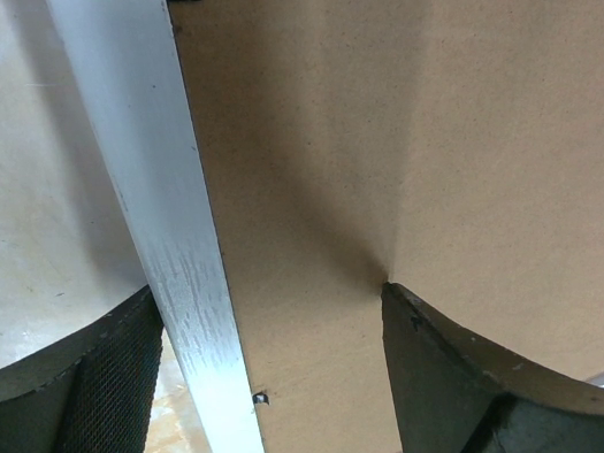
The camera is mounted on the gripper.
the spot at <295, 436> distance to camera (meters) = 0.20
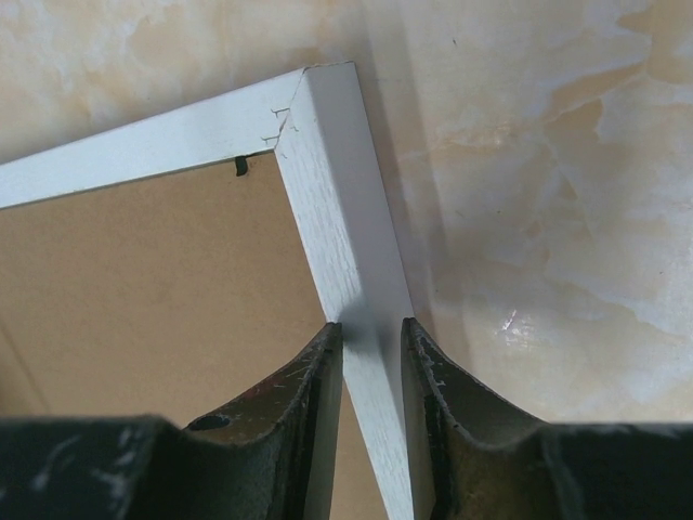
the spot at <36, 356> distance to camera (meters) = 0.34
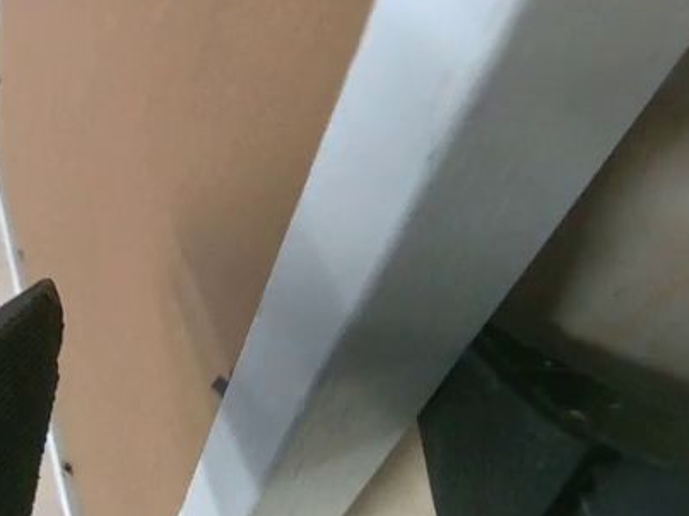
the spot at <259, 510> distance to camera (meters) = 0.13
